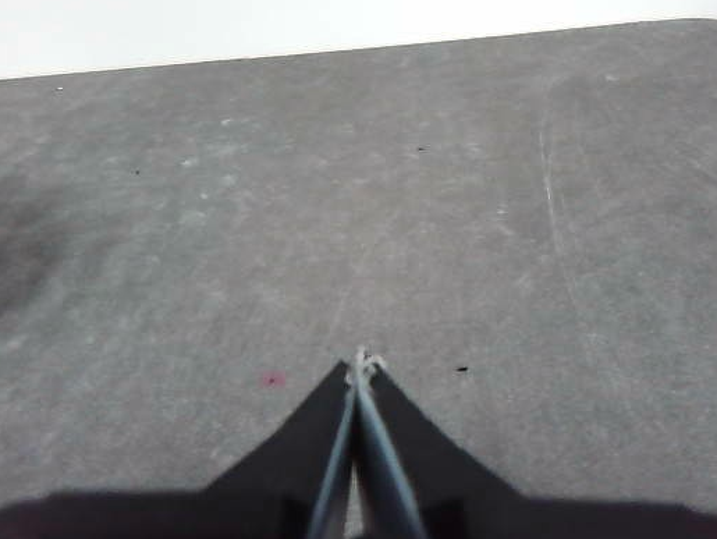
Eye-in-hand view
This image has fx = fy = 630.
distance from camera to the spot at column 124, row 32 (inches) = 28.0
the spot at column 100, row 185 depth (inches) = 19.2
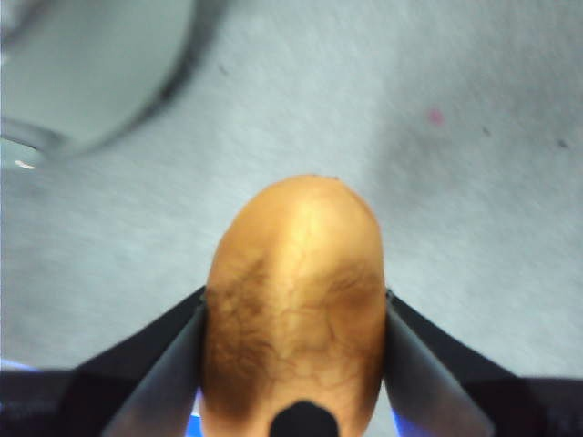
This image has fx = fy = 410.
distance from camera to the spot at column 249, row 296 (inches) = 3.7
the spot at column 132, row 83 depth (inches) = 10.5
